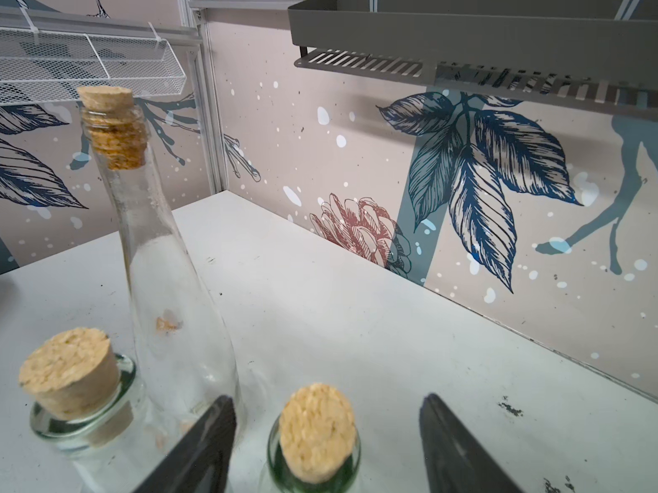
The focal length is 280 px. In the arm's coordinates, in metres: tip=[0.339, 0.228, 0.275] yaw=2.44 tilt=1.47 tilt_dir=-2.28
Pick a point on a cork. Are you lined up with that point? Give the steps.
Cork: at (69, 371)
Spot straight below the gripper: (329, 408)
Error right in the image ≈ -0.080 m
Error up in the image ≈ -0.001 m
Image right, in the arm's axes = (cos(yaw), sin(yaw)) = (cos(2.44), sin(2.44)) = (-0.764, 0.645)
Image up, in the arm's axes = (-sin(yaw), cos(yaw)) = (-0.645, -0.764)
Move = error right × image right + error up × image up = -0.080 × (-0.764, 0.645) + (-0.001) × (-0.645, -0.764) = (0.062, -0.051) m
Goal = tip + move = (0.339, 0.228) + (0.062, -0.051) = (0.401, 0.177) m
Length of the move = √(0.062² + (-0.051)²) = 0.080 m
Lined up (within 0.02 m)? 0.080 ≥ 0.02, so no
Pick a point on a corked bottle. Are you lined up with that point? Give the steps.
Corked bottle: at (94, 415)
Spot straight below the gripper: (329, 408)
Error right in the image ≈ -0.078 m
Error up in the image ≈ -0.004 m
Image right, in the arm's axes = (cos(yaw), sin(yaw)) = (cos(2.44), sin(2.44)) = (-0.764, 0.645)
Image up, in the arm's axes = (-sin(yaw), cos(yaw)) = (-0.645, -0.764)
Move = error right × image right + error up × image up = -0.078 × (-0.764, 0.645) + (-0.004) × (-0.645, -0.764) = (0.062, -0.047) m
Goal = tip + move = (0.339, 0.228) + (0.062, -0.047) = (0.401, 0.181) m
Length of the move = √(0.062² + (-0.047)²) = 0.078 m
Lined up (within 0.02 m)? 0.078 ≥ 0.02, so no
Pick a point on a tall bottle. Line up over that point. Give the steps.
Tall bottle: at (183, 346)
Spot straight below the gripper: (329, 408)
Error right in the image ≈ -0.102 m
Error up in the image ≈ 0.085 m
Image right, in the arm's axes = (cos(yaw), sin(yaw)) = (cos(2.44), sin(2.44)) = (-0.764, 0.645)
Image up, in the arm's axes = (-sin(yaw), cos(yaw)) = (-0.645, -0.764)
Move = error right × image right + error up × image up = -0.102 × (-0.764, 0.645) + 0.085 × (-0.645, -0.764) = (0.023, -0.131) m
Goal = tip + move = (0.339, 0.228) + (0.023, -0.131) = (0.362, 0.097) m
Length of the move = √(0.023² + (-0.131)²) = 0.133 m
Lined up already (within 0.02 m)? 0.133 ≥ 0.02, so no
